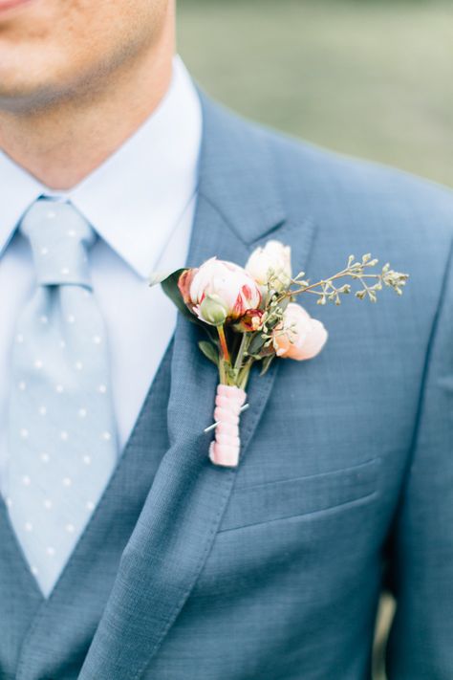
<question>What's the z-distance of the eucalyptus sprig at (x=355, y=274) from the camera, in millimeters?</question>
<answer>Estimated at 736 mm.</answer>
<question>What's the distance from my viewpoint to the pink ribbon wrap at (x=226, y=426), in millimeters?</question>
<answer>Depth: 780 mm.</answer>
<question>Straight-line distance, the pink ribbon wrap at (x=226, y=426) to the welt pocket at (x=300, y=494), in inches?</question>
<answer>I get 2.6 in.</answer>
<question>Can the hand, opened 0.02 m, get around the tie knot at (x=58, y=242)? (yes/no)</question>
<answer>no</answer>
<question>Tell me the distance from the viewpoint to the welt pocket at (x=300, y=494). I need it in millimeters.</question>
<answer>That's 802 mm.</answer>
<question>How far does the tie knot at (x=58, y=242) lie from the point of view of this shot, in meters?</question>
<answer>It's about 0.808 m away.</answer>
